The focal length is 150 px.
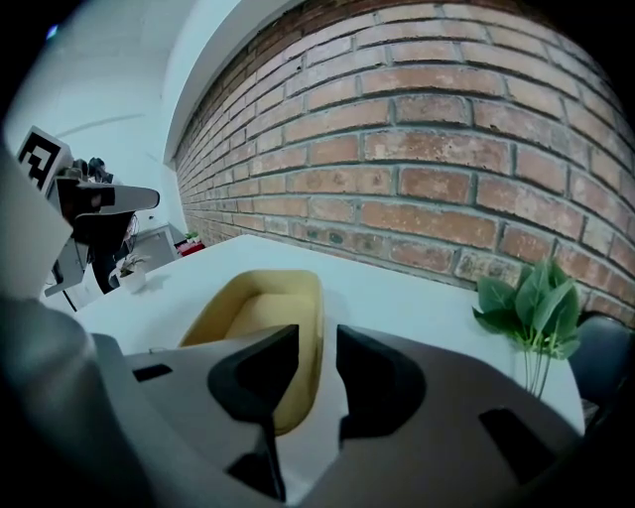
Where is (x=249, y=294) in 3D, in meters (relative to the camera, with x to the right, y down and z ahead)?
(-0.084, 0.052, 0.173)

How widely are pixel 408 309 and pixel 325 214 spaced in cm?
23.0

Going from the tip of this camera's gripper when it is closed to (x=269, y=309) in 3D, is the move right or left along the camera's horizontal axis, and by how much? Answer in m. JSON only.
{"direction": "left", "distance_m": 0.048}

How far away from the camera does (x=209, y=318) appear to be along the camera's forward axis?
0.425 ft

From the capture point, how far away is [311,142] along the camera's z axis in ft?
0.873

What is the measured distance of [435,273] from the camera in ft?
0.716

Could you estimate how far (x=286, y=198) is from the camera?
1.183 feet

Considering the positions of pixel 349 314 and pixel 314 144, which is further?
pixel 314 144

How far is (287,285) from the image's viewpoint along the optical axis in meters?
0.174

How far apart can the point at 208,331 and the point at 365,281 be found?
229mm

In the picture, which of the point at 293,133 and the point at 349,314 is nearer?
the point at 349,314

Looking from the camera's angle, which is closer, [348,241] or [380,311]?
[380,311]

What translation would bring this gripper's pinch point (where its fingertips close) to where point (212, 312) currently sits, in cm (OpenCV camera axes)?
(-10.3, 1.0, 2.7)

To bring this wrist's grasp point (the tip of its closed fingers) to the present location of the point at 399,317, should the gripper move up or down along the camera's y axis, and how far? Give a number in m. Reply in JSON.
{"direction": "down", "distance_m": 0.030}

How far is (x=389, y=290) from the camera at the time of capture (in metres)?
0.217

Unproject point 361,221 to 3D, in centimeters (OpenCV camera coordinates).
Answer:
(8.3, -5.7, 27.0)

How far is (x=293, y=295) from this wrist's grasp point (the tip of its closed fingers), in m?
0.075

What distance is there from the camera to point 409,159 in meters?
0.185

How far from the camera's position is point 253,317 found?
155 mm

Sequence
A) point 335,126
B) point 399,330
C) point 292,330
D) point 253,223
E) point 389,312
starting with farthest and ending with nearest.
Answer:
point 253,223 > point 335,126 > point 389,312 > point 399,330 > point 292,330

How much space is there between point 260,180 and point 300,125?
7.58 inches

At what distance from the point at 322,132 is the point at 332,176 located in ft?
0.297

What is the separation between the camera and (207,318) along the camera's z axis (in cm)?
12.8

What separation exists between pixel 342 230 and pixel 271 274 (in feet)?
0.596

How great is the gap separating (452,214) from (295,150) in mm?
326

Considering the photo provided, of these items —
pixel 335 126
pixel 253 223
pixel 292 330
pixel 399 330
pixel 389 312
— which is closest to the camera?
pixel 292 330

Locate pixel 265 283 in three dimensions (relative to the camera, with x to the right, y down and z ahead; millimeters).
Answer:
(-63, 37, 175)
